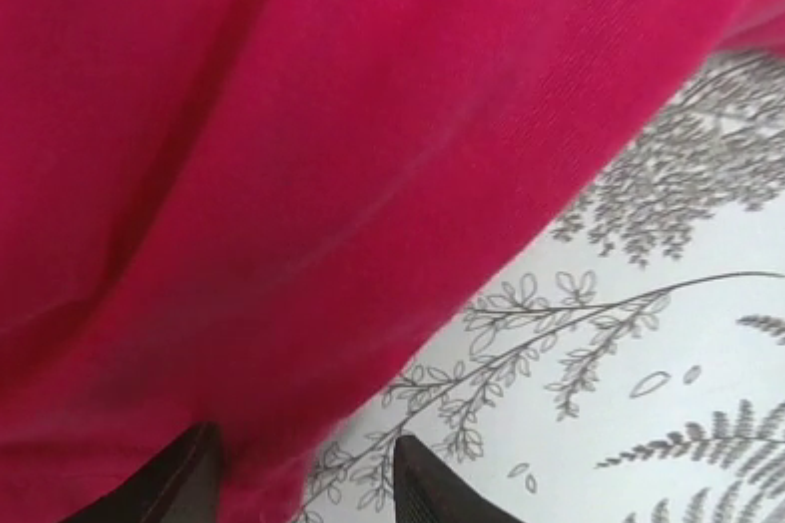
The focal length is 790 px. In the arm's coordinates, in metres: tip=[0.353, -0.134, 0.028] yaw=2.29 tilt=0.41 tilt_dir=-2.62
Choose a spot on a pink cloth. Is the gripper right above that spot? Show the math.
Pink cloth: at (80, 160)
Going straight down, the gripper lands at: (297, 421)
Error right in the image ≈ -0.033 m
Error up in the image ≈ 0.057 m
Image right, in the arm's axes = (cos(yaw), sin(yaw)) = (cos(2.29), sin(2.29)) = (-0.659, 0.752)
Image up, in the arm's axes = (-sin(yaw), cos(yaw)) = (-0.752, -0.659)
Move = error right × image right + error up × image up = -0.033 × (-0.659, 0.752) + 0.057 × (-0.752, -0.659) = (-0.021, -0.062) m
New position = tip + move = (0.353, -0.134) + (-0.021, -0.062) = (0.332, -0.196) m
Length of the move = √((-0.021)² + (-0.062)²) = 0.065 m
Lined up (within 0.02 m)? 0.065 ≥ 0.02, so no
